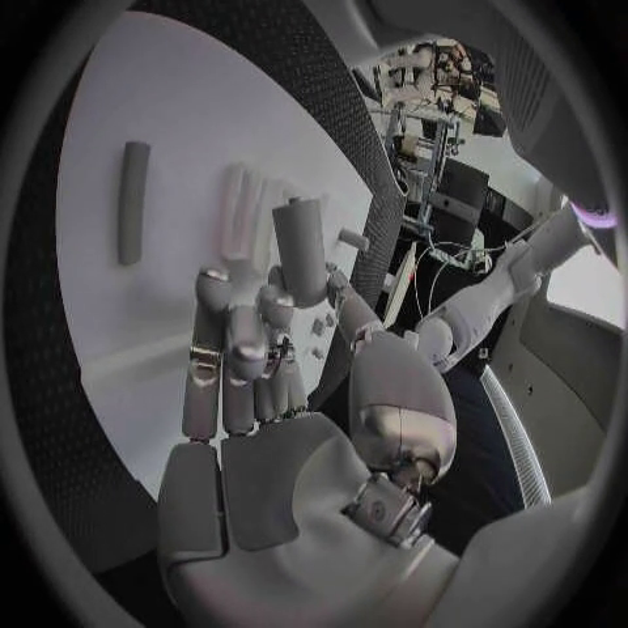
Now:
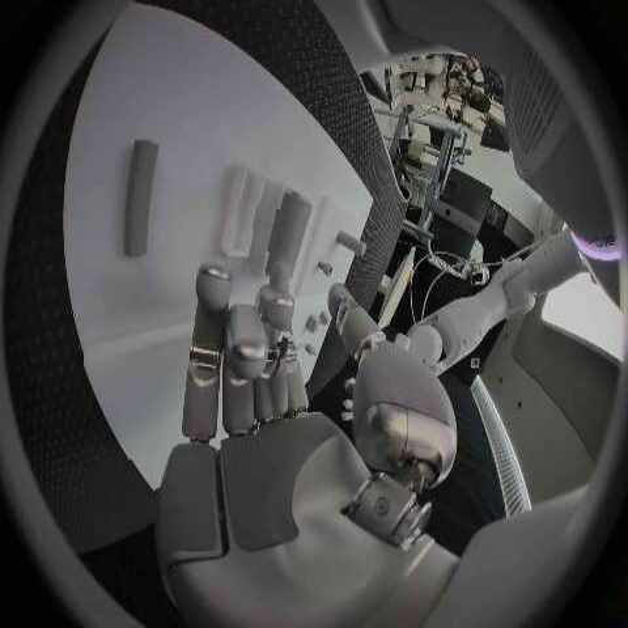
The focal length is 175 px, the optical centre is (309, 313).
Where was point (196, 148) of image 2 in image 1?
[191, 149]
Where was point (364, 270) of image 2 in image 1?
[367, 268]
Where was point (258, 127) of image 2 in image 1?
[253, 125]
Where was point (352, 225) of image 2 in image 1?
[353, 222]
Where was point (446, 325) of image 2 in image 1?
[456, 315]
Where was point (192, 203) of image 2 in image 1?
[189, 206]
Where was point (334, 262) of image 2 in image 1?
[337, 260]
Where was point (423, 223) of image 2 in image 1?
[422, 216]
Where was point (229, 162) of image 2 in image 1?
[225, 162]
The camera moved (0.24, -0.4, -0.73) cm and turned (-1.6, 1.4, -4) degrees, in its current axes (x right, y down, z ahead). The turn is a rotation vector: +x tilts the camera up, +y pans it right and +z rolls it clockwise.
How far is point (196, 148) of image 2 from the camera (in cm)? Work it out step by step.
Match in image 1: (191, 149)
Lens distortion: too large to triangulate
Estimated depth ≈ 7.8 cm
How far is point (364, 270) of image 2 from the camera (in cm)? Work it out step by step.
Match in image 1: (367, 268)
Lens distortion: too large to triangulate
Estimated depth ≈ 43.9 cm
